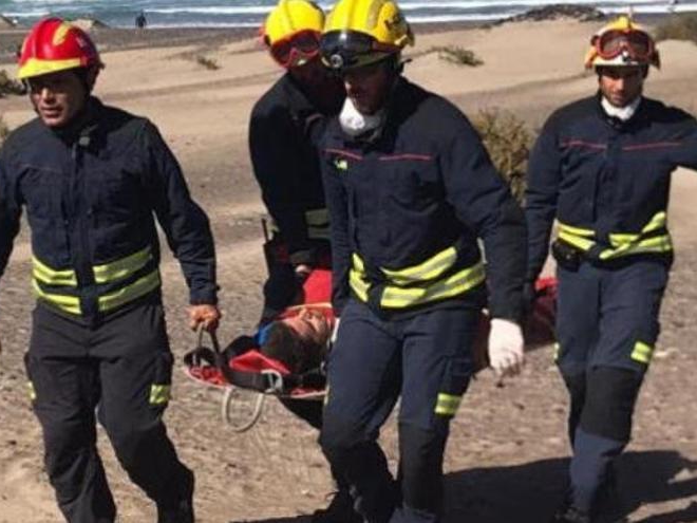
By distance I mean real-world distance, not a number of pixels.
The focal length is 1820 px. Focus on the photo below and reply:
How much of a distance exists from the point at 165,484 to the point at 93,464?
0.81ft

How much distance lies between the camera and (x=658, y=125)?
20.9ft

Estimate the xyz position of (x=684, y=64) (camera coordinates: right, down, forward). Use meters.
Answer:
(7.23, -4.22, 38.92)

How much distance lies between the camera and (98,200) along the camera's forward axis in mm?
5646

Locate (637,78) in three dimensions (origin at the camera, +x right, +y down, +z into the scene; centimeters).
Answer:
(102, -64, 638)

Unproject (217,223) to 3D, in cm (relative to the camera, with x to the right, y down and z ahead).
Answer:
(-122, -35, 1692)

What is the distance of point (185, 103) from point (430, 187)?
28497 millimetres

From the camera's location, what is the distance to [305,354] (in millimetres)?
6025

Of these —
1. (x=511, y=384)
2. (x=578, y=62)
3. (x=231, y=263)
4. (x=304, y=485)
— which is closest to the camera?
(x=304, y=485)

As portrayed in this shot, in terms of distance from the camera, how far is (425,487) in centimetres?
563

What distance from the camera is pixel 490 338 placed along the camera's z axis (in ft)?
17.7

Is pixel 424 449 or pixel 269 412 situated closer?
pixel 424 449

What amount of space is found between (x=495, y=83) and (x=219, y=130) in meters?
11.0

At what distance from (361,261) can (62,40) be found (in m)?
1.15

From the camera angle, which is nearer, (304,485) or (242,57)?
(304,485)

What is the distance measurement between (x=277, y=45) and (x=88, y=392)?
1383mm

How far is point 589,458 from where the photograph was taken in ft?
20.6

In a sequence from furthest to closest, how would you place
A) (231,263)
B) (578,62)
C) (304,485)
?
(578,62)
(231,263)
(304,485)

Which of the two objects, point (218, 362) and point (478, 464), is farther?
point (478, 464)

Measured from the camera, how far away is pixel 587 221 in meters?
6.46

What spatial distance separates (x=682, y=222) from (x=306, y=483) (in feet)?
30.0

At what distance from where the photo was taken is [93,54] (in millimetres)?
5607

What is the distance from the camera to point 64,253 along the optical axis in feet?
18.7
